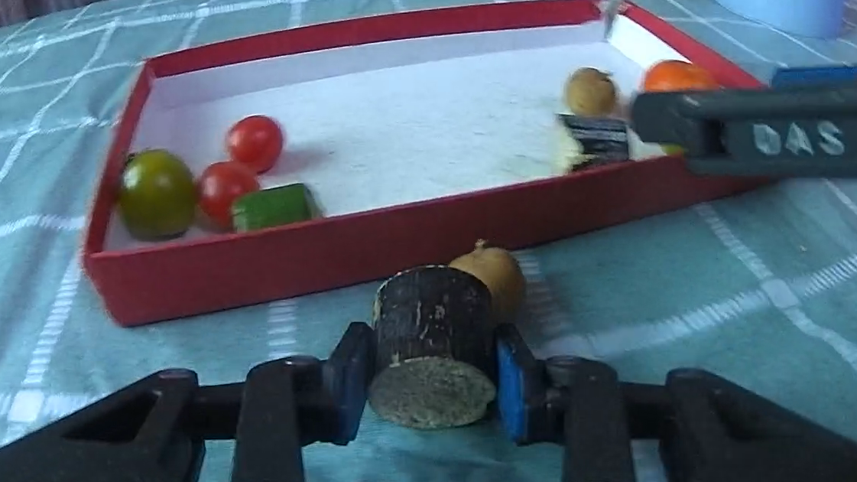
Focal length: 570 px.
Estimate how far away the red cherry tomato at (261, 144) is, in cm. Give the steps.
Physical size ~ 2.5 cm
Endpoints: (231, 127), (279, 154)
Size in pixels = sqrt((279 - 231)**2 + (154 - 127)**2) = 55 px
Depth = focal length * physical size / size in pixels = 570 * 2.5 / 55 = 25.9 cm
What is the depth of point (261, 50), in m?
0.33
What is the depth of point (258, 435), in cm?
7.5
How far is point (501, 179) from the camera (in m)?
0.26
